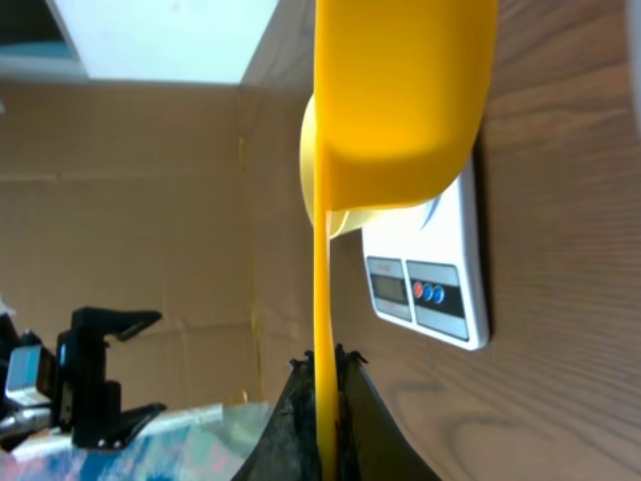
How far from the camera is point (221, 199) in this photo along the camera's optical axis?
109.1 cm

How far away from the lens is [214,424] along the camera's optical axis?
1090 millimetres

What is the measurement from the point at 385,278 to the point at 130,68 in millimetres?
842

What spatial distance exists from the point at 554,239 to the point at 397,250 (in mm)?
142

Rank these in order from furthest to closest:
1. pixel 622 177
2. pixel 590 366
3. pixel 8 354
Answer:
1. pixel 8 354
2. pixel 590 366
3. pixel 622 177

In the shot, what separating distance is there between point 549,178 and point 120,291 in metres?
0.983

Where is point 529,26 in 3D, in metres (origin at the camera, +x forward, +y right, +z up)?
(0.251, 0.121, 0.125)

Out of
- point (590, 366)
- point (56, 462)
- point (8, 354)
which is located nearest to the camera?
point (590, 366)

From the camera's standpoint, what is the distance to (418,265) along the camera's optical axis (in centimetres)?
34.4

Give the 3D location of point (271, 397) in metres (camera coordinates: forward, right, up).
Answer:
(1.028, -0.116, -0.372)

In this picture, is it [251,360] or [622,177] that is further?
[251,360]

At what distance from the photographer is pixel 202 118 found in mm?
1073

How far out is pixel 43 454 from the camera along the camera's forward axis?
944 millimetres

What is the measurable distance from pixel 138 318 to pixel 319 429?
0.439m

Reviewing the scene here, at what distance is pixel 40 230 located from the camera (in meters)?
0.950

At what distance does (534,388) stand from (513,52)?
0.207 metres

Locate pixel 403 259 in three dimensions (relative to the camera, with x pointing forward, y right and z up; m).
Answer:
(0.362, 0.069, -0.016)

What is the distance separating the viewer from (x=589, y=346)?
232 mm

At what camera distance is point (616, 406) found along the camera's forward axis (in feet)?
0.722

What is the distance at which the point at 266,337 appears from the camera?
1020 millimetres

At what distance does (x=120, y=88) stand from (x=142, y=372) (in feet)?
2.213

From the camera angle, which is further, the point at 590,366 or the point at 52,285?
the point at 52,285

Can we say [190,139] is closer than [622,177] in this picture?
No
